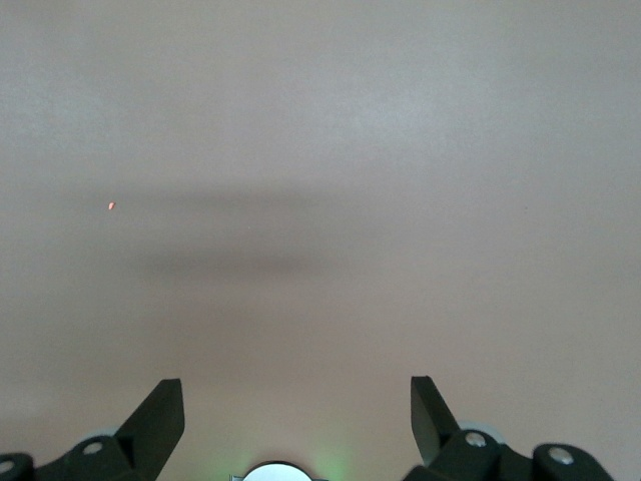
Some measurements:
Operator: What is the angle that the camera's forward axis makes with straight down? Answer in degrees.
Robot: About 14 degrees
